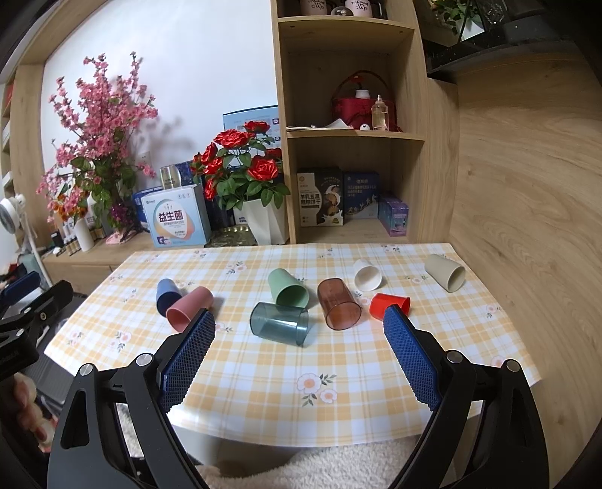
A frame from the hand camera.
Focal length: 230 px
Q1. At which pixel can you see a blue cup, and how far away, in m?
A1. <167, 296>, 0.47 metres

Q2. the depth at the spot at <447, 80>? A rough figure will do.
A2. 0.44 metres

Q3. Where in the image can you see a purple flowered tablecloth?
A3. This photo doesn't show any purple flowered tablecloth.

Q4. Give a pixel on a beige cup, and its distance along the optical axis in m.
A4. <445, 272>, 0.47 metres

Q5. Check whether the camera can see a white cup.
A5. yes

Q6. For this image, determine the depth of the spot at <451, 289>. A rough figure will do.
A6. 0.47 metres

